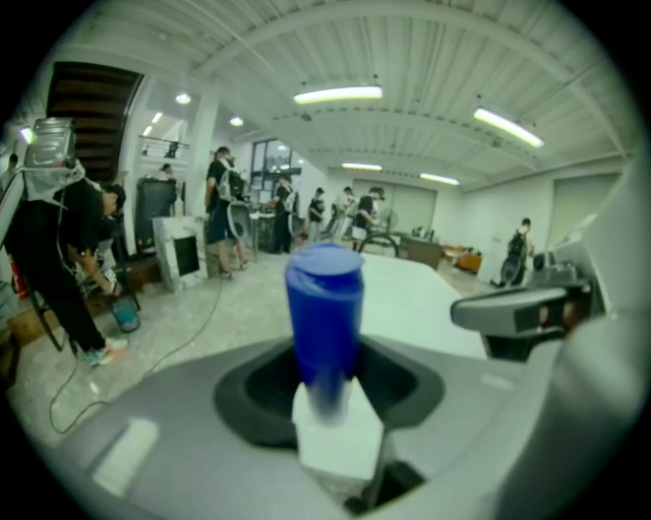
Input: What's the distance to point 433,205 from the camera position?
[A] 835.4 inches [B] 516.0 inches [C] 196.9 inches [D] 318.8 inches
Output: C
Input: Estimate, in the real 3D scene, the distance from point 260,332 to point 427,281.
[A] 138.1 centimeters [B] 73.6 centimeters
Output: A
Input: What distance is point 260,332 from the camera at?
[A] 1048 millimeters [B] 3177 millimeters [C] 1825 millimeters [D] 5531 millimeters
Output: A
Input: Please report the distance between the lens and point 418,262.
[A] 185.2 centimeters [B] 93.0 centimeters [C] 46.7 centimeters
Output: A
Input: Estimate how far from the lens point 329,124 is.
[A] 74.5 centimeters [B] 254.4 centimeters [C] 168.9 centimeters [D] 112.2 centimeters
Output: B
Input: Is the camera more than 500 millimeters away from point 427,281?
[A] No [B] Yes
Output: B
